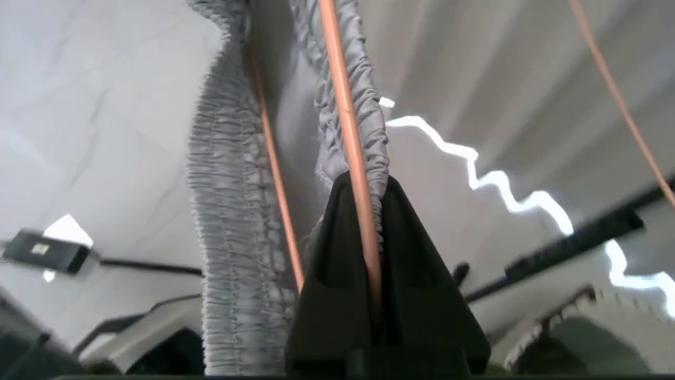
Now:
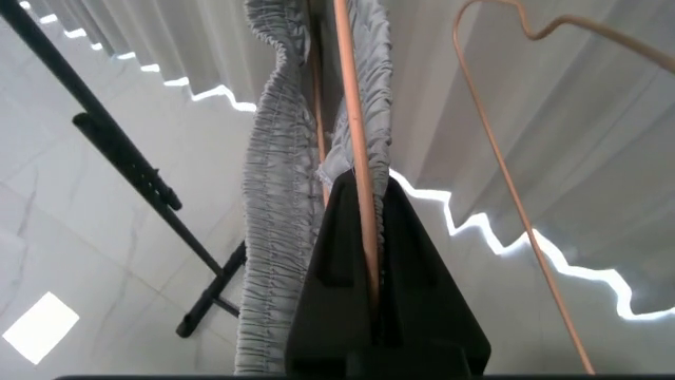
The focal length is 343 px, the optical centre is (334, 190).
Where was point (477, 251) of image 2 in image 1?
[493, 207]
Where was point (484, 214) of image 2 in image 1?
[503, 172]
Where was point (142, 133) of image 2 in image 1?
[203, 61]
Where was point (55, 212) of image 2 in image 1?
[121, 113]
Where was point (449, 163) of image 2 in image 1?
[482, 119]
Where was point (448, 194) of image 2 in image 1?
[474, 153]
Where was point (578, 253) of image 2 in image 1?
[584, 217]
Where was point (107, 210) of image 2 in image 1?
[166, 119]
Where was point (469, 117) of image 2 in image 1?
[510, 72]
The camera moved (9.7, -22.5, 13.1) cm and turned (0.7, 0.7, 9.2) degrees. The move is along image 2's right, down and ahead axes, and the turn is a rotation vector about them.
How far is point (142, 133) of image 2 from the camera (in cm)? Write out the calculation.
Same point in image 1: (203, 61)
Lens distortion: small
With the camera's turn undone = (203, 61) rotated by (-0.7, -0.7, -9.2) degrees = (180, 88)
Disparity in y = 88 - 133 = -45 px
Pixels from centre = 88 - 190 = -102 px
Depth = (focal length * move down - pixels from centre * move ahead) / disparity = (343 * (-22.5) - (-102) * 13.1) / (-45) = (-7717.5 - (-1336.2)) / (-45) = -6381.3 / (-45) = 141.8 cm
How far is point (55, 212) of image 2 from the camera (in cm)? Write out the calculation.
Same point in image 1: (121, 113)
Lens distortion: small
With the camera's turn undone = (121, 113) rotated by (-0.7, -0.7, -9.2) degrees = (106, 152)
Disparity in y = 152 - 212 = -60 px
Pixels from centre = 152 - 190 = -38 px
Depth = (focal length * move down - pixels from centre * move ahead) / disparity = (343 * (-22.5) - (-38) * 13.1) / (-60) = (-7717.5 - (-497.8)) / (-60) = -7219.7 / (-60) = 120.3 cm
